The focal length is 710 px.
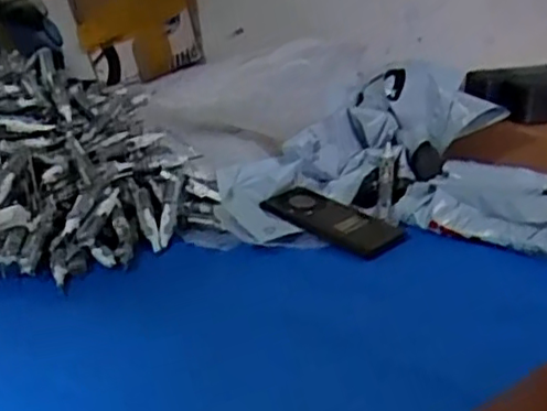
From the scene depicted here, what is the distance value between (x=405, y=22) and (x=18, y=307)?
29.90 inches

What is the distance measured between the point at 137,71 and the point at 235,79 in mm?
350

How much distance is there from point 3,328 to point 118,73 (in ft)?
2.52

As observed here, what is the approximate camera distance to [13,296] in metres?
0.71

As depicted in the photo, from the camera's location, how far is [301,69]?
2.812 ft

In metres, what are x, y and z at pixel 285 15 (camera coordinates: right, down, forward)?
(0.022, -0.358, 1.362)

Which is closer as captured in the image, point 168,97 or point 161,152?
point 161,152

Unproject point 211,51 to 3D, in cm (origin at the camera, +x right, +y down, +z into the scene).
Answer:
(-12.1, -29.8, 138.4)

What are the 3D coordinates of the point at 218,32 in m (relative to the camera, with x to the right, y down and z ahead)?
(-0.105, -0.332, 1.379)

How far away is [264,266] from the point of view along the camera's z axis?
74.9 centimetres

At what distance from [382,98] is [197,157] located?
0.820 feet

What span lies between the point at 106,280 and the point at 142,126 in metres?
0.26

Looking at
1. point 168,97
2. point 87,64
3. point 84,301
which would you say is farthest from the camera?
point 87,64

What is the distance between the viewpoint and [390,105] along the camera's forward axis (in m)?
0.92

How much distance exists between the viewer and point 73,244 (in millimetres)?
758

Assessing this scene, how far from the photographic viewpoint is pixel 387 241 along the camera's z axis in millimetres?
775

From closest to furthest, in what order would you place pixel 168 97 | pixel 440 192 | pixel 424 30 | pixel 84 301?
pixel 84 301
pixel 440 192
pixel 168 97
pixel 424 30

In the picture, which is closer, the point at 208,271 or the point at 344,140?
the point at 208,271

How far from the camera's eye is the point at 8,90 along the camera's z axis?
945mm

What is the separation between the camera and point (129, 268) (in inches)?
29.41

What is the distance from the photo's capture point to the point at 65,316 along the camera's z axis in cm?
68.6

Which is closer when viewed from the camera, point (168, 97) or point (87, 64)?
point (168, 97)

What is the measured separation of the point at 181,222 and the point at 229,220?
6.0cm
